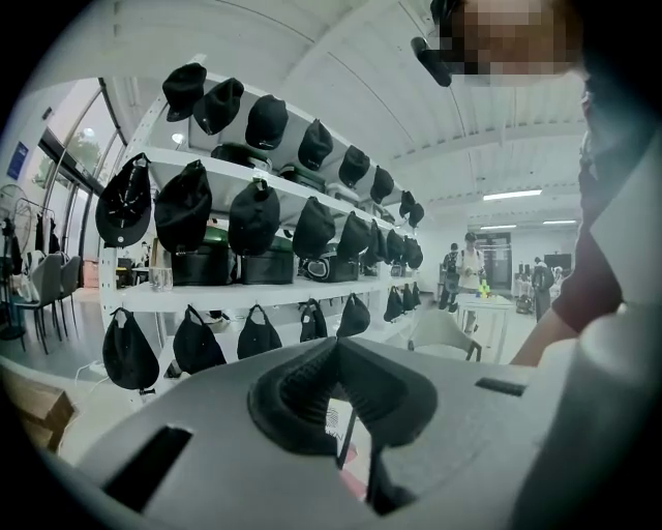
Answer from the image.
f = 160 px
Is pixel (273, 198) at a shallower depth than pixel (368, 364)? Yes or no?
no
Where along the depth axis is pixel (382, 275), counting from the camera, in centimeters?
180.0
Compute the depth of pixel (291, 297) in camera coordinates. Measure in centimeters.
56.6
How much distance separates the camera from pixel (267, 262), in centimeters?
69.5
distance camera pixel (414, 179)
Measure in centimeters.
262.5
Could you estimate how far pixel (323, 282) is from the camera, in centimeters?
93.4
